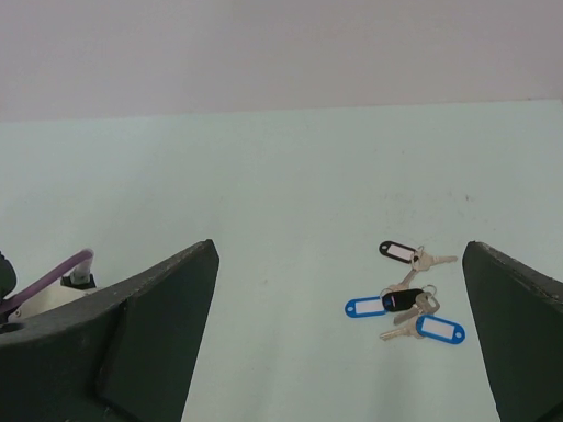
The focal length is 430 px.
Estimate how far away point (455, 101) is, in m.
0.727
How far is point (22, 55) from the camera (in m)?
0.752
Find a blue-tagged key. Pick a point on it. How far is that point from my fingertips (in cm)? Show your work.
Where the fingertips would meet: pixel (339, 249), depth ~ 14.9 cm
Blue-tagged key: pixel (431, 327), depth ~ 43.2 cm
Forward = object depth - fingertip depth = 43.2 - 14.9 = 28.3 cm
Right of the fingertips ~ 9.1 cm
Down from the fingertips ~ 11.0 cm
Total distance = sqrt(forward**2 + right**2 + down**2) = sqrt(28.3**2 + 9.1**2 + 11.0**2) = 31.7 cm
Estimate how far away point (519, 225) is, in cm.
52.0
